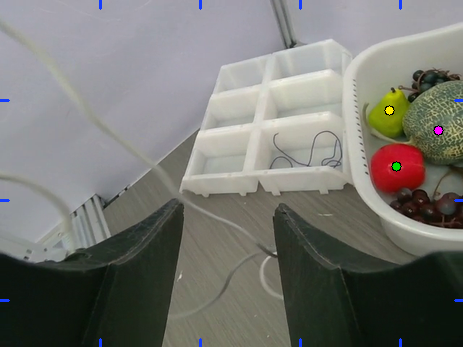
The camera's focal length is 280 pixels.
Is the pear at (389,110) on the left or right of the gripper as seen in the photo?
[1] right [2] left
1
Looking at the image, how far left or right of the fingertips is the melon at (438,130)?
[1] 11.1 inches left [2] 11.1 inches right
2
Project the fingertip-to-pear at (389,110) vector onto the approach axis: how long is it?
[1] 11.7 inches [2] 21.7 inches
1
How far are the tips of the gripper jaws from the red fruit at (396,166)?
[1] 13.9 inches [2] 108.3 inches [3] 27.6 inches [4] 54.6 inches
1
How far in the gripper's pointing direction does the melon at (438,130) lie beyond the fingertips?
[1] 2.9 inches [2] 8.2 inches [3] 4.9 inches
2
